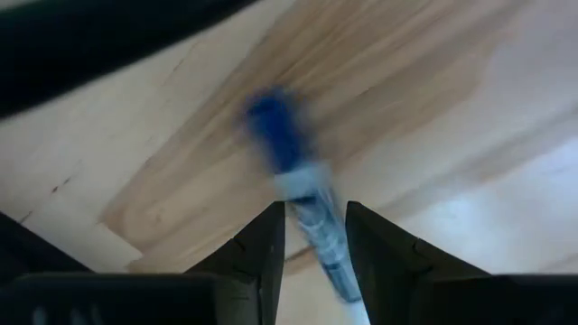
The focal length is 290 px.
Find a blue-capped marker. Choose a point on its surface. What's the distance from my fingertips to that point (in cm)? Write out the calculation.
Where the fingertips would meet: at (318, 216), depth ≈ 11.0 cm
Blue-capped marker: at (302, 207), depth ≈ 11.7 cm
Ahead = object depth − fingertip depth = 11.7 − 11.0 = 0.7 cm
Right of the fingertips ≈ -0.5 cm
Down from the fingertips ≈ -0.2 cm
Distance = √(ahead² + right² + down²) = √(0.7² + (-0.5)² + (-0.2)²) = 0.9 cm
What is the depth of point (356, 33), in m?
0.094
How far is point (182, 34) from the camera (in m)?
0.094
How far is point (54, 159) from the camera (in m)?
0.116
